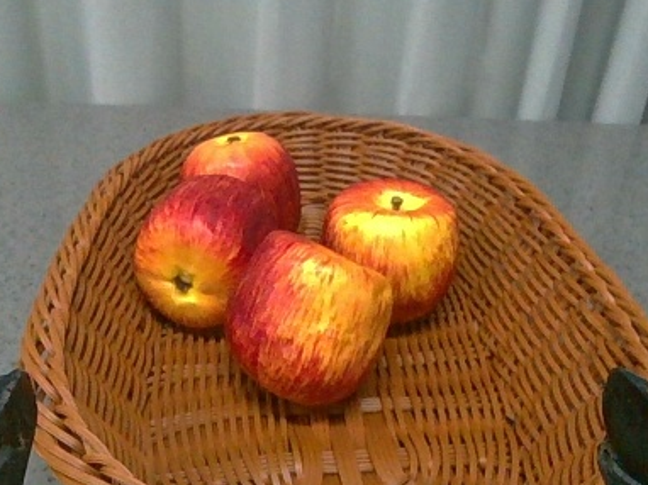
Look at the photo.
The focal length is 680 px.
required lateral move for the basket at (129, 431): left
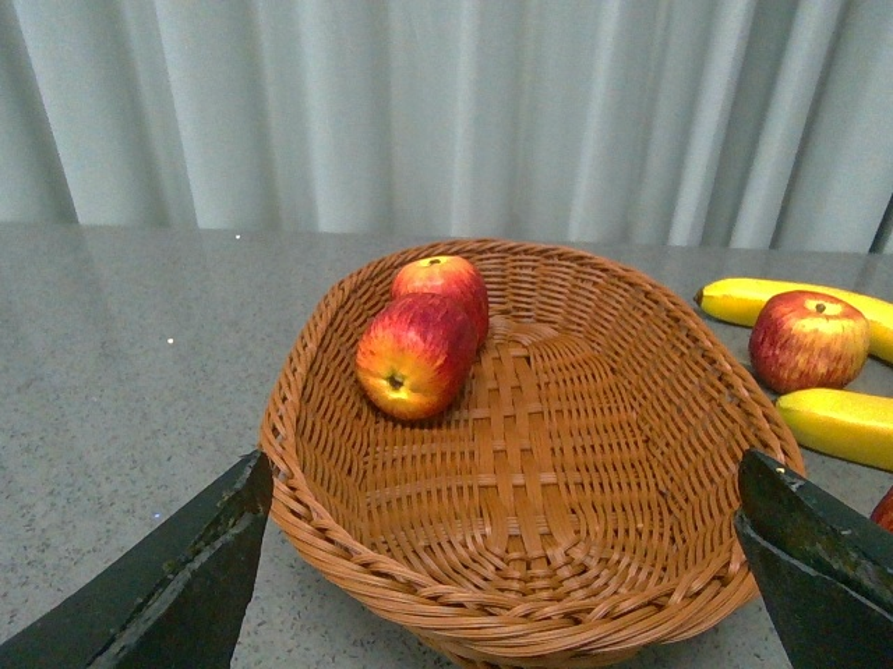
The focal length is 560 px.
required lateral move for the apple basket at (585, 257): right
